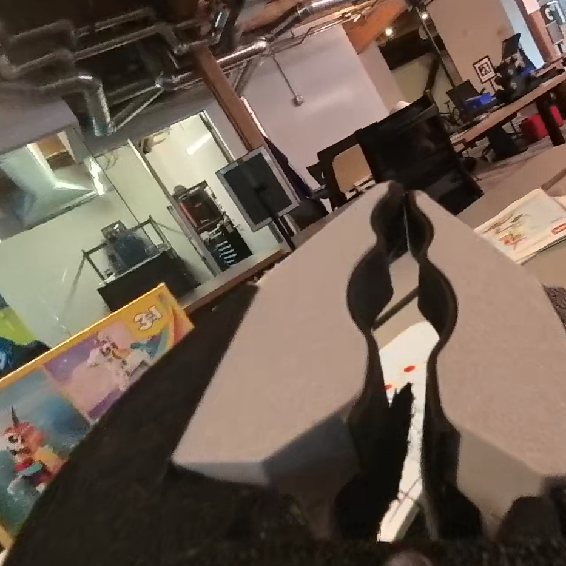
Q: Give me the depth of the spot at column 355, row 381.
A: Roughly 77 millimeters from the viewpoint.
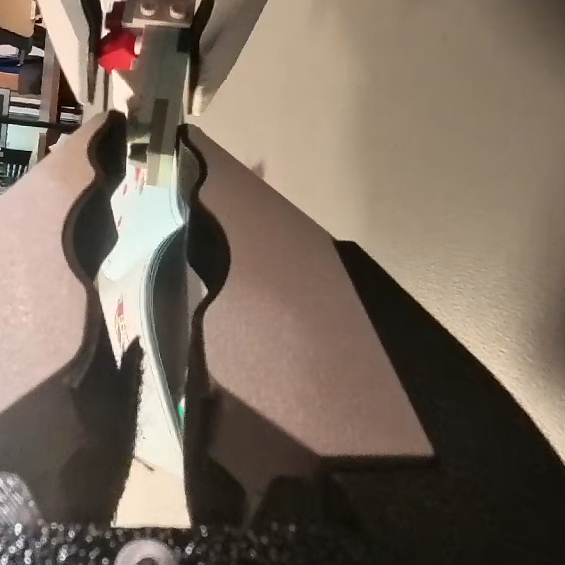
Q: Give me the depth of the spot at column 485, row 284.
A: Roughly 126 millimeters from the viewpoint.
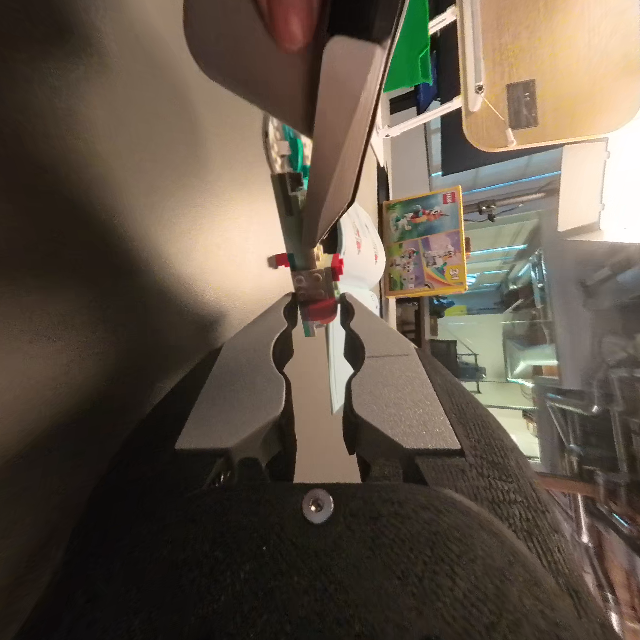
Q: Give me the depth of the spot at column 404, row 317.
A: Roughly 4999 millimeters from the viewpoint.
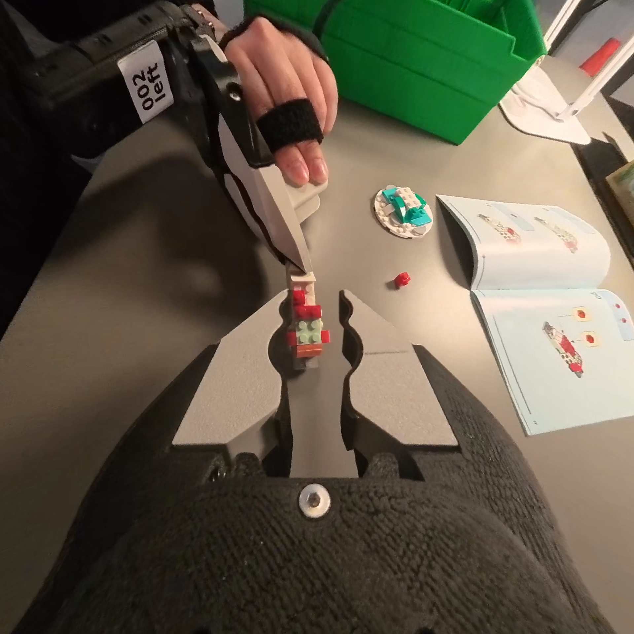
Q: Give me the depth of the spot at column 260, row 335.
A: Roughly 100 millimeters from the viewpoint.
